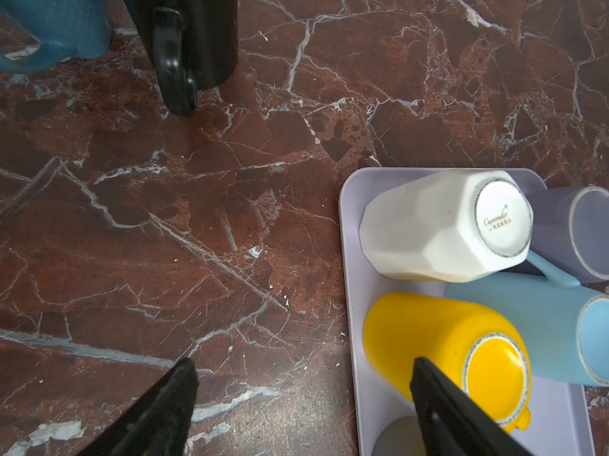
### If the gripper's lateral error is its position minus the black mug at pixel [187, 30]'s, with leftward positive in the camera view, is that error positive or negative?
negative

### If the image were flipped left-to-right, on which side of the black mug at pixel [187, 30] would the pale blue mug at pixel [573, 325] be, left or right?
left

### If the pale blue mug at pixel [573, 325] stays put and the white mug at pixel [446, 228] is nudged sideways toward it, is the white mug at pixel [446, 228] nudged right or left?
right

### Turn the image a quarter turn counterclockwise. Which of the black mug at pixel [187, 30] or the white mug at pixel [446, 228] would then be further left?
the black mug

